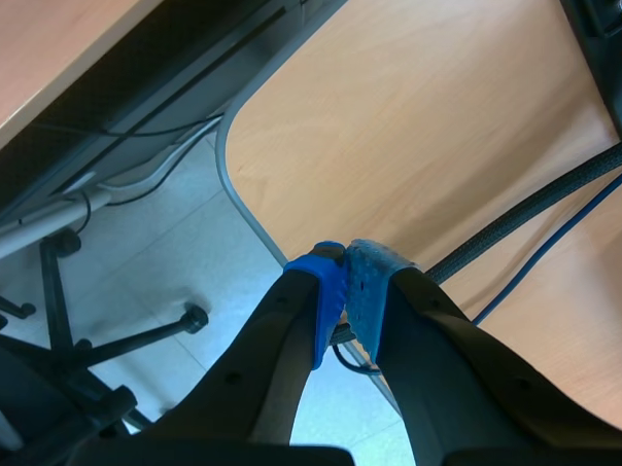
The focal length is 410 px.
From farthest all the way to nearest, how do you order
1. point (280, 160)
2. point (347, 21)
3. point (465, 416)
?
point (280, 160) > point (347, 21) > point (465, 416)

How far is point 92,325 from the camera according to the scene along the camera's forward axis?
116.8 centimetres

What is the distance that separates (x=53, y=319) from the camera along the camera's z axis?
1051mm

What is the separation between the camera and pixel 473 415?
67mm

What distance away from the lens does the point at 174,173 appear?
1.009 meters

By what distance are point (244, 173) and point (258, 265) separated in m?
0.827

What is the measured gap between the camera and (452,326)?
8.1 centimetres

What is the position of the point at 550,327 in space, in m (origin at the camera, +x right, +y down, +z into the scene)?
(0.187, 0.074, 0.313)

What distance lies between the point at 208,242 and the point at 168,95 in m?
0.636

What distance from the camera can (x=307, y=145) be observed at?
274 mm

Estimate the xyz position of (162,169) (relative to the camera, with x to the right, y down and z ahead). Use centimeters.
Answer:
(-36.8, -15.8, 100.3)

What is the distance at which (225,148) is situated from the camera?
0.276 meters

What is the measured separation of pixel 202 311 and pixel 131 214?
32.6cm

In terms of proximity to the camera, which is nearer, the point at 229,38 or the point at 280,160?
the point at 280,160

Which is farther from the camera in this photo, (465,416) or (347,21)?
(347,21)

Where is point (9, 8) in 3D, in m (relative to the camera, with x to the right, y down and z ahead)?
(-0.196, -0.146, 0.264)

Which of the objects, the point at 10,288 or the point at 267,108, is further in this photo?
the point at 10,288

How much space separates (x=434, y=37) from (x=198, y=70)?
296 mm

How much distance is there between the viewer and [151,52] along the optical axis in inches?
16.24

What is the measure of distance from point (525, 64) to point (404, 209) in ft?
0.387

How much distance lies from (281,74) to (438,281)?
17.2cm

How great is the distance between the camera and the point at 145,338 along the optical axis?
106.6cm

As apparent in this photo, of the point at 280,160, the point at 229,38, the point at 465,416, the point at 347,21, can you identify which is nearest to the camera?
the point at 465,416
